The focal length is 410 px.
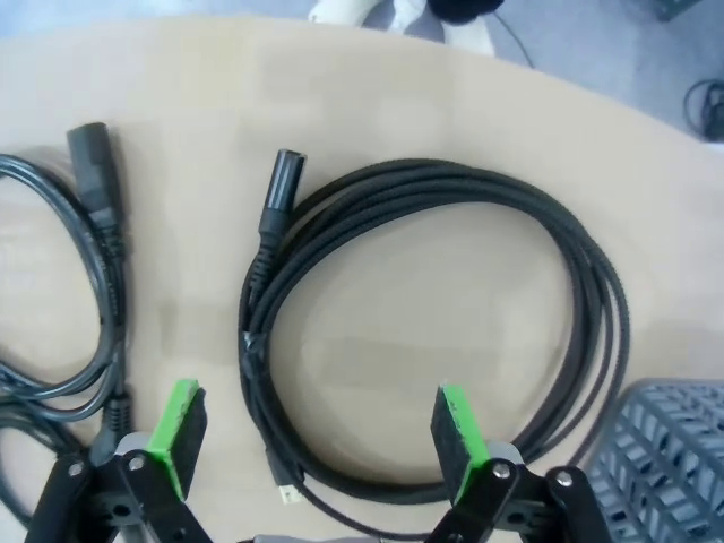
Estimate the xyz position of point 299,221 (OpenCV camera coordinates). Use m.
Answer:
(-0.025, -0.024, 0.161)

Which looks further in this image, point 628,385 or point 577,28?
point 577,28

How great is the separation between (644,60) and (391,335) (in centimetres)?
124.2

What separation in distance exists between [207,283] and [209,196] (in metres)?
0.04

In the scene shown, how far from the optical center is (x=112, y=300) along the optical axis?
0.15 metres

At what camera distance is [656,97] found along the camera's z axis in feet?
2.91

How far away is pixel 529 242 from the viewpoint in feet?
0.54

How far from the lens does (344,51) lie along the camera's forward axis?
14.4cm

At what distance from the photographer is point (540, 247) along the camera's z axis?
16.5 cm

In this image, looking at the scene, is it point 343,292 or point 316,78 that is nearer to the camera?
point 316,78

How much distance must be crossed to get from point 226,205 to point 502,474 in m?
0.14

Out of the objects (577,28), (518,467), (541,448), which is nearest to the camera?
(518,467)

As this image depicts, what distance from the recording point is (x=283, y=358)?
177 mm

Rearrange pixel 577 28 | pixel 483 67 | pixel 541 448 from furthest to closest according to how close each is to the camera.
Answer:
pixel 577 28
pixel 541 448
pixel 483 67

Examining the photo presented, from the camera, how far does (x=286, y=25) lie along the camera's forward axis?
0.14 m

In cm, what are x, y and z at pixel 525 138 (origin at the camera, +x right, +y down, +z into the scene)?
(6.7, -5.8, 15.3)

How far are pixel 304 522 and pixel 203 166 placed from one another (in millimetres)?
191

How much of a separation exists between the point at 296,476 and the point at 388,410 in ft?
0.18

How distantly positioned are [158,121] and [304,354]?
0.12m

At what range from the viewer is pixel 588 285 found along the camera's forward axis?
0.537 ft

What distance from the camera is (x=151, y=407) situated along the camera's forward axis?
0.18m

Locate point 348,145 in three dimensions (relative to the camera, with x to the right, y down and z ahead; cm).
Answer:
(-0.5, -5.2, 15.4)
